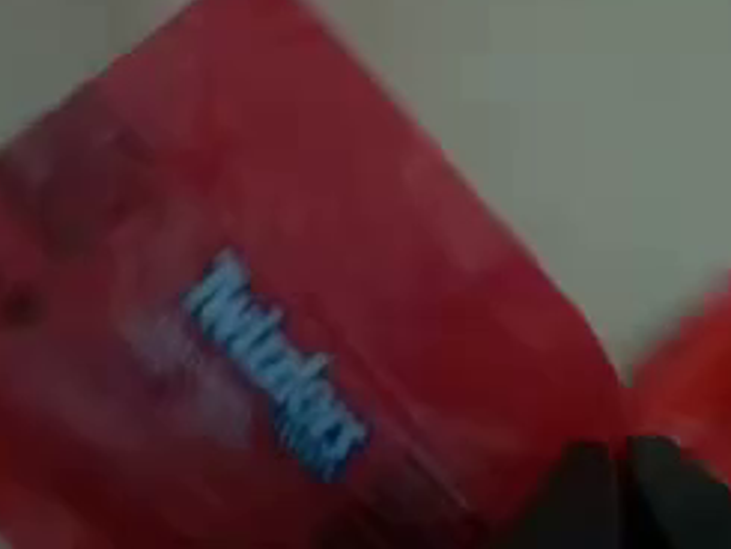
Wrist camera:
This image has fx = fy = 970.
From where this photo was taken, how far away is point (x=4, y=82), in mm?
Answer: Roughly 119 millimeters from the viewpoint.
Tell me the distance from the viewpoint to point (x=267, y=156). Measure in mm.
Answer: Somewhere near 119 millimeters.
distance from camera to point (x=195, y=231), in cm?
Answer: Point (x=195, y=231) sits about 11.6 centimeters away.
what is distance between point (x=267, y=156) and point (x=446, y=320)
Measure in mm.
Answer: Roughly 29 millimeters in a straight line.
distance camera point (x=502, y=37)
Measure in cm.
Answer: That's 12.8 centimeters.
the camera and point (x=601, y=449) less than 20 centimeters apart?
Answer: yes
